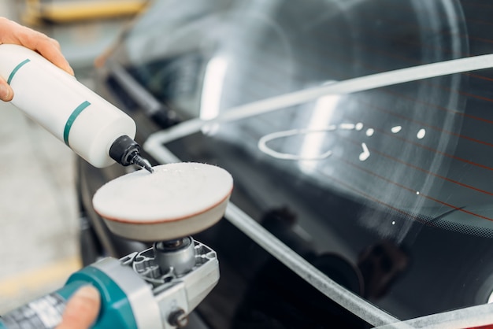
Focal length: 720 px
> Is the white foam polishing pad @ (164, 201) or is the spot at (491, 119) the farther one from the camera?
spot at (491, 119)
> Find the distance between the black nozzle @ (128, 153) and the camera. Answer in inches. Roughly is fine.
31
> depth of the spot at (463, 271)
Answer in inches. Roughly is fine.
31
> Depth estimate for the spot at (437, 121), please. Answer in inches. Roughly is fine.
37
